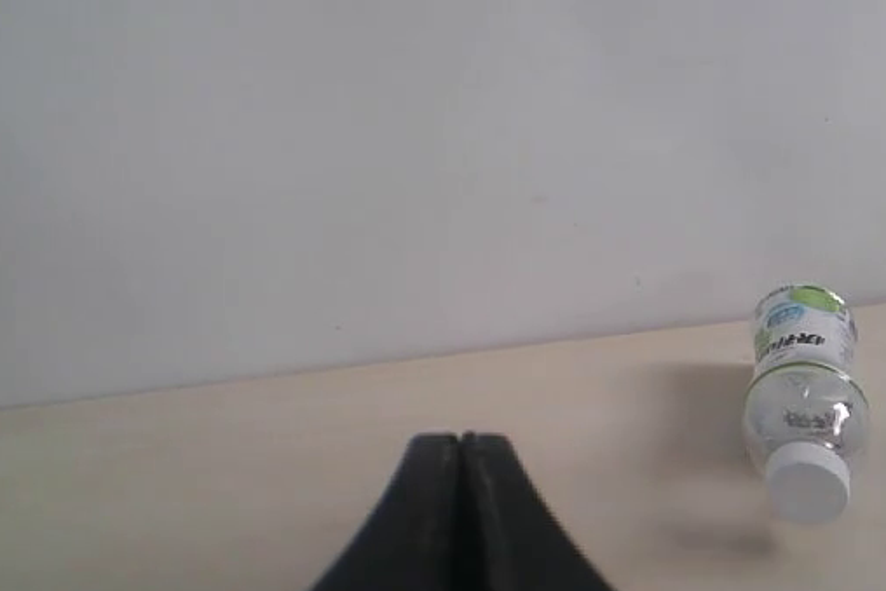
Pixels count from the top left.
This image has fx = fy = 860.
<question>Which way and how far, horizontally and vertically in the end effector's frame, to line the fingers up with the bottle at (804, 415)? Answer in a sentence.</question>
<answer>You'd move 18.1 centimetres to the right and 16.2 centimetres down.</answer>
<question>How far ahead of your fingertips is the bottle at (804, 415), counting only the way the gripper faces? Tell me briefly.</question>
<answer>Something like 30.0 centimetres.</answer>
